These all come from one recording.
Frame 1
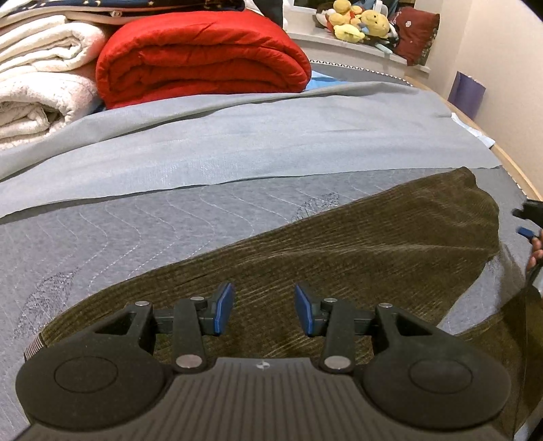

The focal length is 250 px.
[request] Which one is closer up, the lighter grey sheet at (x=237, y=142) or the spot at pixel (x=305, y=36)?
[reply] the lighter grey sheet at (x=237, y=142)
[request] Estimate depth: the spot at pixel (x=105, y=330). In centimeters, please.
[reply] 7.2 cm
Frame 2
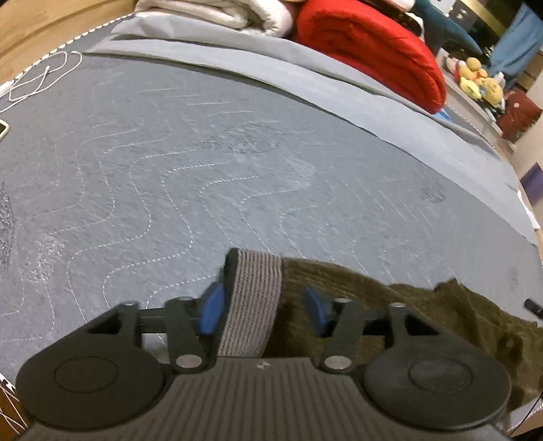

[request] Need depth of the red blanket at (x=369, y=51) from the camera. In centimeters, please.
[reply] 54.9 cm
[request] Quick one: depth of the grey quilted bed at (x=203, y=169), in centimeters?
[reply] 31.4 cm
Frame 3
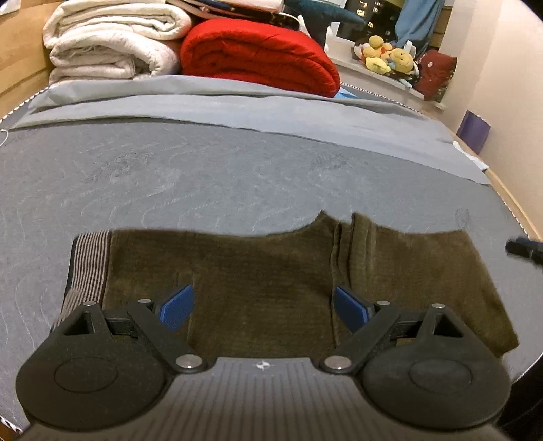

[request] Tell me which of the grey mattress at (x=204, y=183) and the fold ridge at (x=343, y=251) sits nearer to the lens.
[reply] the fold ridge
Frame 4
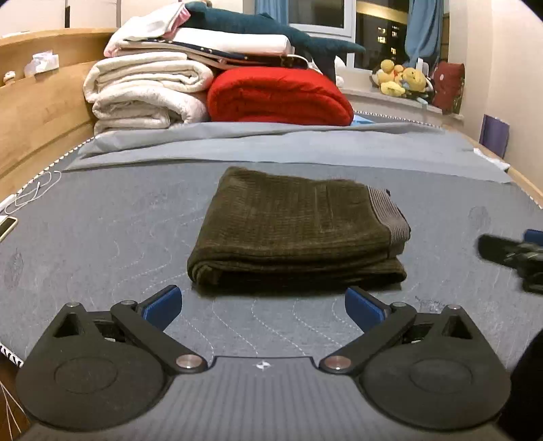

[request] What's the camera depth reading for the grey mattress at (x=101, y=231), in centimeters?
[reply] 45.9 cm
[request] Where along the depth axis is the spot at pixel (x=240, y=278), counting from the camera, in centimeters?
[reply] 33.4 cm
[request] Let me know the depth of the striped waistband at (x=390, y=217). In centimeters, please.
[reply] 33.3 cm
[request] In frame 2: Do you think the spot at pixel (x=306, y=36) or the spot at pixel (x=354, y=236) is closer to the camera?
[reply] the spot at pixel (x=354, y=236)
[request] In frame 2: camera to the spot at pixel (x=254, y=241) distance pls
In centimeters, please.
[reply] 28.3 cm
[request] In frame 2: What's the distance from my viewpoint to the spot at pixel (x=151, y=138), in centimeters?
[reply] 31.7 cm
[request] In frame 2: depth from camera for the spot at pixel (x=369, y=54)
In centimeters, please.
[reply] 56.0 cm
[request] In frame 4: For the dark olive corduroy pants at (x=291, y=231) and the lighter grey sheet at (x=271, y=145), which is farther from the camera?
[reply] the lighter grey sheet
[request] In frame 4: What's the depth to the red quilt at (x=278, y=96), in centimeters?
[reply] 84.6 cm
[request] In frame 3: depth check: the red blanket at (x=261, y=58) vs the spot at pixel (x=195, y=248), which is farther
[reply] the red blanket at (x=261, y=58)
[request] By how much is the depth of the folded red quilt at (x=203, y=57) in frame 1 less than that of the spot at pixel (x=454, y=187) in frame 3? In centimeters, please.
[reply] 26.2 cm
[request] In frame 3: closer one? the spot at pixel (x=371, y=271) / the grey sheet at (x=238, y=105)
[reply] the spot at pixel (x=371, y=271)
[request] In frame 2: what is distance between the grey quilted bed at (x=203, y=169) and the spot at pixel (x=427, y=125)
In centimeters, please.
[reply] 68.1 cm
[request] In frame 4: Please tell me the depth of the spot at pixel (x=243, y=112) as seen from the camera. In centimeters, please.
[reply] 90.5 cm
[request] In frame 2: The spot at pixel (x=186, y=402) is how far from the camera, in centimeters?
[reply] 4.5 cm
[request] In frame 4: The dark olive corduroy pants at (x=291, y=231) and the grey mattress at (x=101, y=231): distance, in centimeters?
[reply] 39.2 cm
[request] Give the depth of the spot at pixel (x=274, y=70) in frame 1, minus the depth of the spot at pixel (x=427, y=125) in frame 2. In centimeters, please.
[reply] -12.9 cm
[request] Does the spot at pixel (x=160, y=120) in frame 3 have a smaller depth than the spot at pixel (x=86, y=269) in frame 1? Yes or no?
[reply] no
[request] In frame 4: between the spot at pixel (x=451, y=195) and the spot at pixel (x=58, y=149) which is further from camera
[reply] the spot at pixel (x=58, y=149)
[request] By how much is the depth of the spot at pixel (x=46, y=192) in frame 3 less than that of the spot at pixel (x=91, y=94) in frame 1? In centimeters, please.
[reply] 8.5 cm
